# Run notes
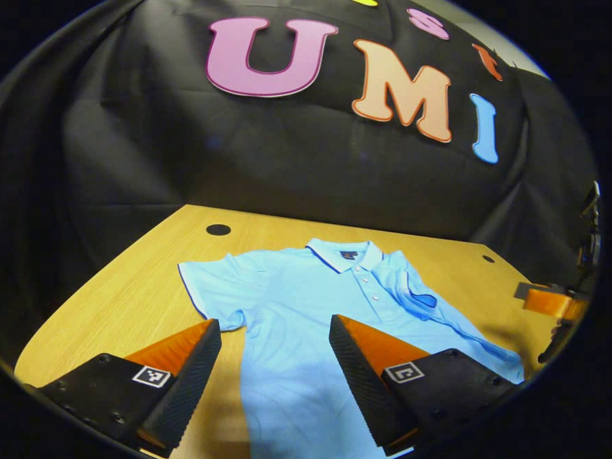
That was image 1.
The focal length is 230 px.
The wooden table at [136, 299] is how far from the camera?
0.210 m
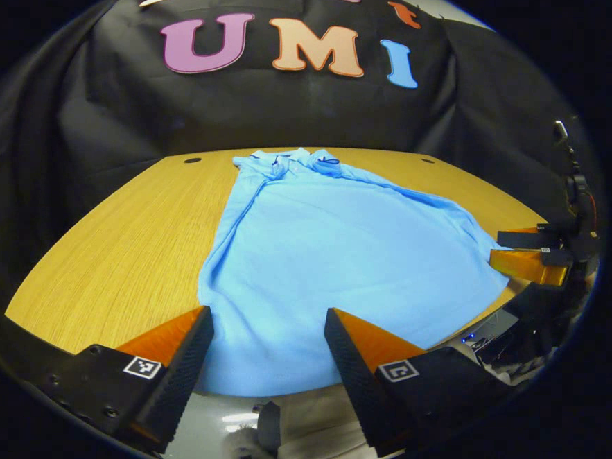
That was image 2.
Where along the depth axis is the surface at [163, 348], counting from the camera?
0.078 m
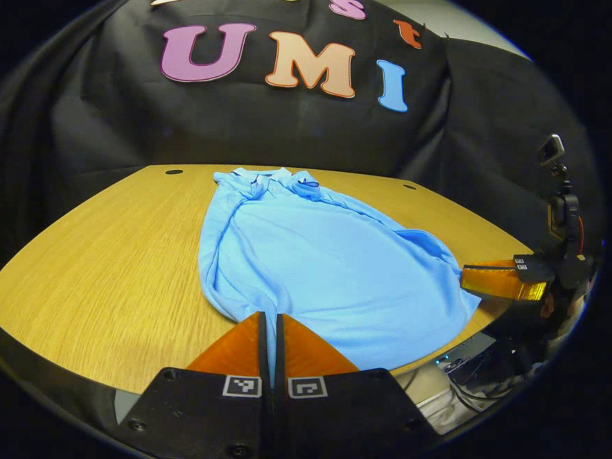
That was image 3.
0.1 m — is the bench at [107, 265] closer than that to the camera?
no
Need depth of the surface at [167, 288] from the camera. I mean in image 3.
0.174 m
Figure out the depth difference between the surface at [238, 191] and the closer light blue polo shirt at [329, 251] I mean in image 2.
0.116 m
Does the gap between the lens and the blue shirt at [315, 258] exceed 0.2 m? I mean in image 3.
yes
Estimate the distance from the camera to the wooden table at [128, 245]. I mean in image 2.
0.211 m
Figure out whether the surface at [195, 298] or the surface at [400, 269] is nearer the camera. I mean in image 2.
the surface at [195, 298]
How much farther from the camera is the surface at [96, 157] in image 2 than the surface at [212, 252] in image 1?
0.106 m
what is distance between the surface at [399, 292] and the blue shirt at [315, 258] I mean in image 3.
0.106 m
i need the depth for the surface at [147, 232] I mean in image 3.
0.251 m
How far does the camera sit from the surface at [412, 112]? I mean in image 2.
0.700 m
